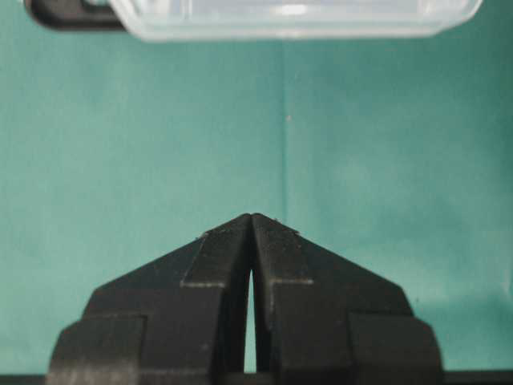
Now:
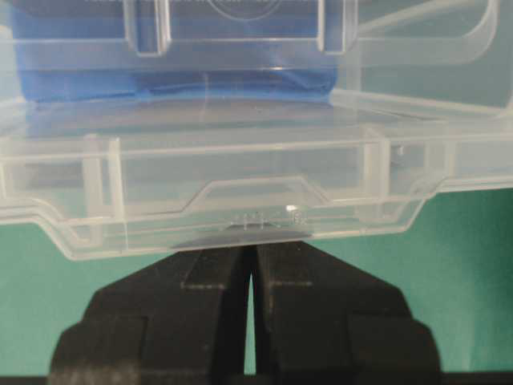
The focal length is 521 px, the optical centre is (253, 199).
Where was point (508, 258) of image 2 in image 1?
out of view
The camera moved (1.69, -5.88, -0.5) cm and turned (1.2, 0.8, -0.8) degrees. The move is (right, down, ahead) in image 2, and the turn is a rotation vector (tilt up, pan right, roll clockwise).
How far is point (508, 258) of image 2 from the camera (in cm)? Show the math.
Match in image 1: out of view, so can't triangulate
Depth by eye ≈ 31.8 cm
